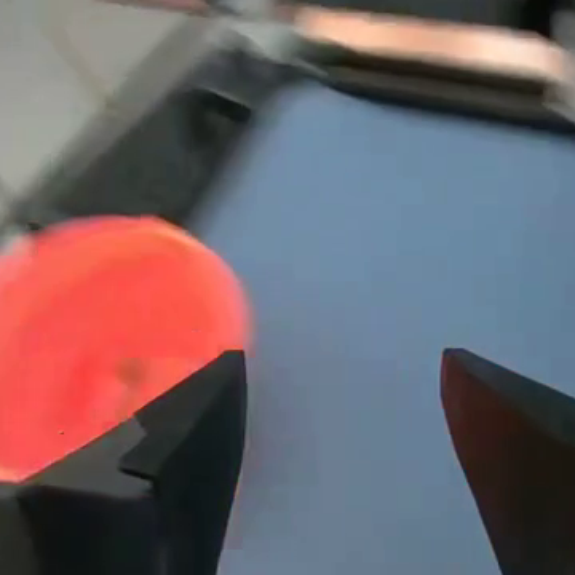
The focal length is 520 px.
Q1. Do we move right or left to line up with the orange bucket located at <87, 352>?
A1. left

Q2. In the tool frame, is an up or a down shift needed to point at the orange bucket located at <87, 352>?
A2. down

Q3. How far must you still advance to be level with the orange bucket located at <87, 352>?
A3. 19.6 cm

